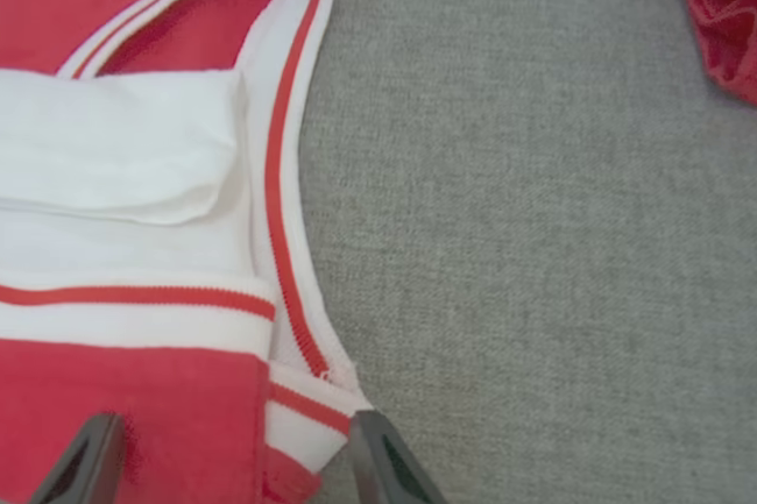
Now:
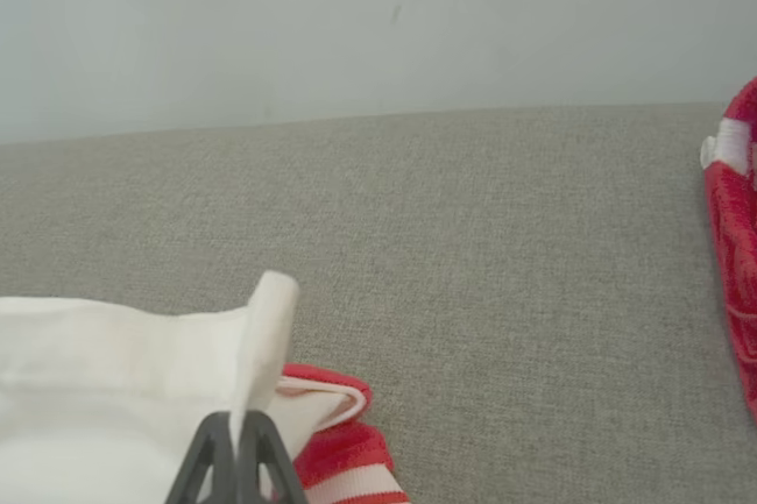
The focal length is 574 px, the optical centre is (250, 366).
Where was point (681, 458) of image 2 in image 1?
[638, 129]
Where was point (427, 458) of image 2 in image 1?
[352, 145]
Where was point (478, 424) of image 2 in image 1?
[410, 105]
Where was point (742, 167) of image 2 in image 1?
out of view
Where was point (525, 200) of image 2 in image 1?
out of view
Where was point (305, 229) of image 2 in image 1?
out of view
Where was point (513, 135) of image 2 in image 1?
out of view
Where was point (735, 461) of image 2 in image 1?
[694, 130]
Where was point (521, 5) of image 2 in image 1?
out of view
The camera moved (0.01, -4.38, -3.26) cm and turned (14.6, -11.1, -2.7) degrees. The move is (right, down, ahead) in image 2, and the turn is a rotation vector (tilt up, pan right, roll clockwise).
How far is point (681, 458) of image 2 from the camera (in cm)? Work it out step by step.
Same point in image 1: (638, 129)
Lens distortion: too large to triangulate
Depth ≈ 15.4 cm
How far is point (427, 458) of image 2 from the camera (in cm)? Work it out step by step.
Same point in image 1: (352, 145)
Lens distortion: small
Corrected for the turn = (352, 145) rotated by (-14.6, 11.1, 2.7) degrees = (470, 301)
Shift in y = 301 - 458 = -157 px
Pixels from centre = 301 - 366 = -65 px
Depth = (focal length * move down - pixels from centre * move ahead) / shift = (574 * (-4.38) - (-65) * (-3.26)) / (-157) = (-2514.12 - 211.9) / (-157) = -2726.02 / (-157) = 17.4 cm
